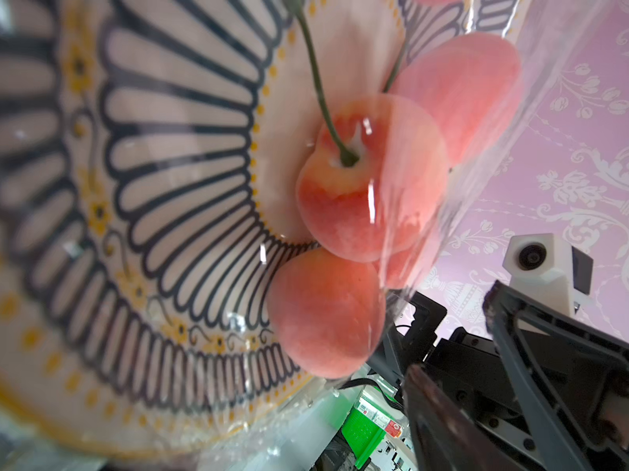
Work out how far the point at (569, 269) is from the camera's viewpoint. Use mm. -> 187 millimeters.
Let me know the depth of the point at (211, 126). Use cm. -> 6.0 centimeters.
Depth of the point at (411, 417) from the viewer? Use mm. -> 91 millimeters.
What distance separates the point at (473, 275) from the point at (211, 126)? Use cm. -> 66.8 centimeters.
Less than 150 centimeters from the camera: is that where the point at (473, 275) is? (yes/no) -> Yes.
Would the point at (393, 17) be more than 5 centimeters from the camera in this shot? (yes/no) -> Yes.
